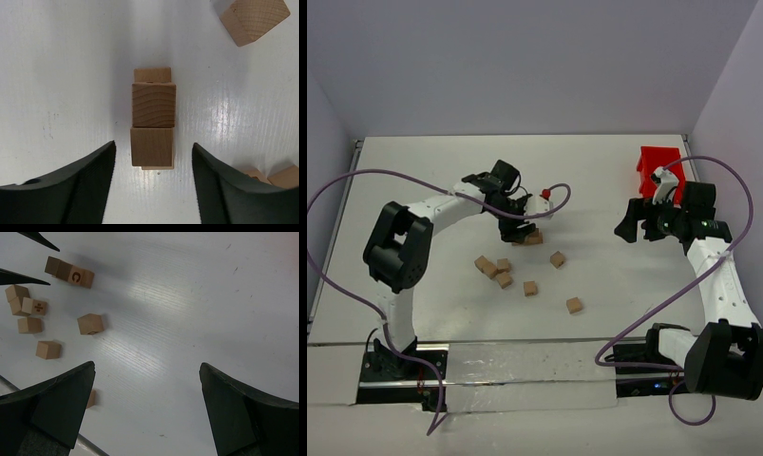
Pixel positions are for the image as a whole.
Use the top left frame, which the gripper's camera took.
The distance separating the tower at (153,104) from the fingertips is 3.3 cm.
